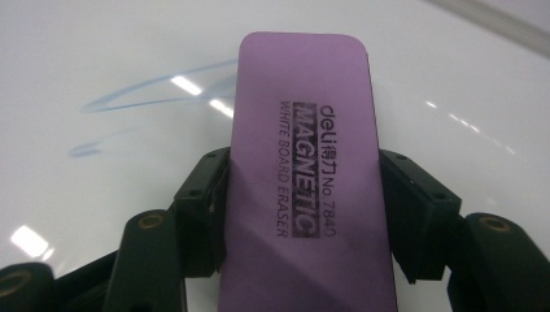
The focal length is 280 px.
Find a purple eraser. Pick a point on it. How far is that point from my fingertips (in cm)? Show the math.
Where the fingertips would meet: at (296, 172), depth ≈ 11.2 cm
Purple eraser: at (308, 263), depth ≈ 7.4 cm
Ahead = object depth − fingertip depth = 7.4 − 11.2 = -3.8 cm
Right of the fingertips ≈ 0.0 cm
Down from the fingertips ≈ 2.2 cm
Total distance = √(ahead² + right² + down²) = √((-3.8)² + 0.0² + 2.2²) = 4.4 cm
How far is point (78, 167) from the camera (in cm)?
11.8
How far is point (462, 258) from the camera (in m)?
0.062
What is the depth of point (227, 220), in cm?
7.8
